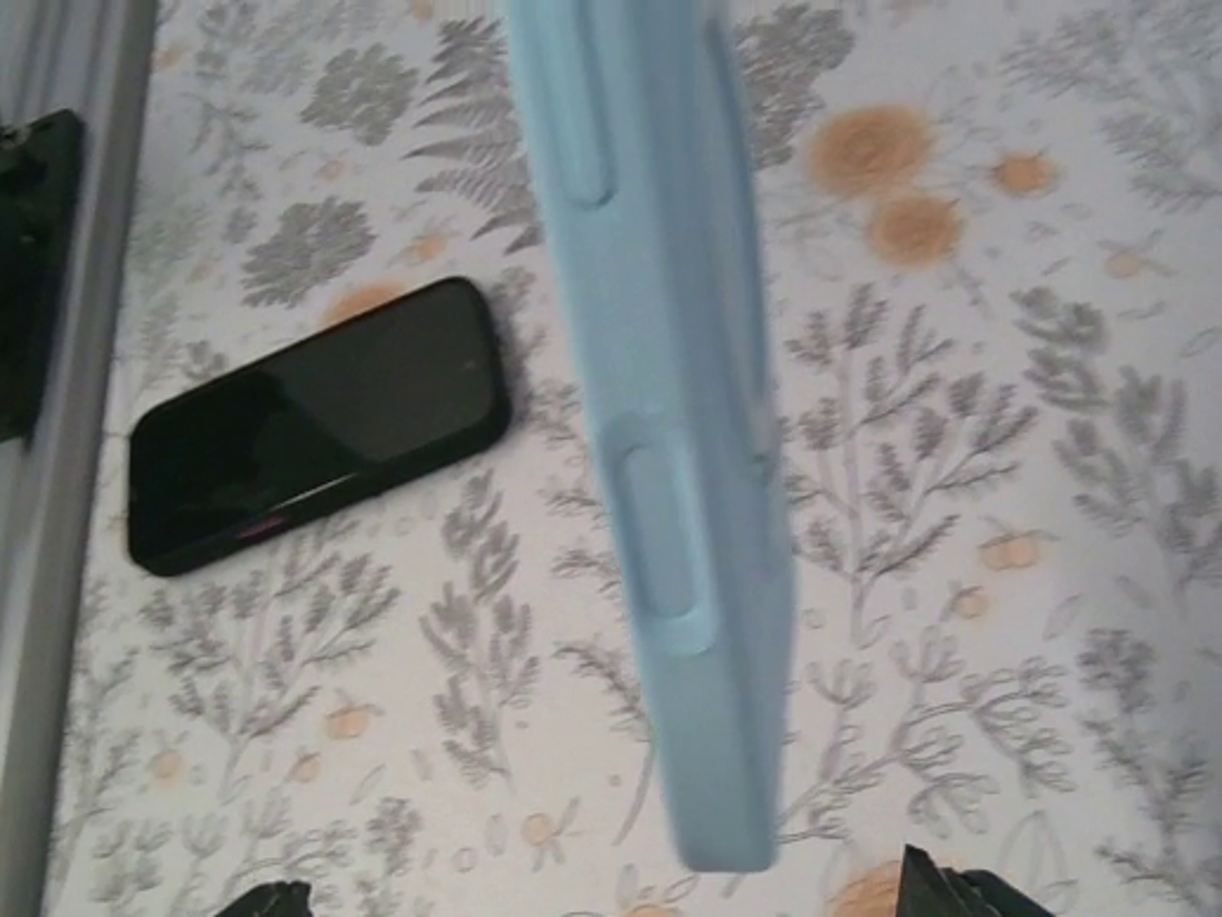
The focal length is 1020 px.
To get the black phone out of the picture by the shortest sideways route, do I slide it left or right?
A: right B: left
B
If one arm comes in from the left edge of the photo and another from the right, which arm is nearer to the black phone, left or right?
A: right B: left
B
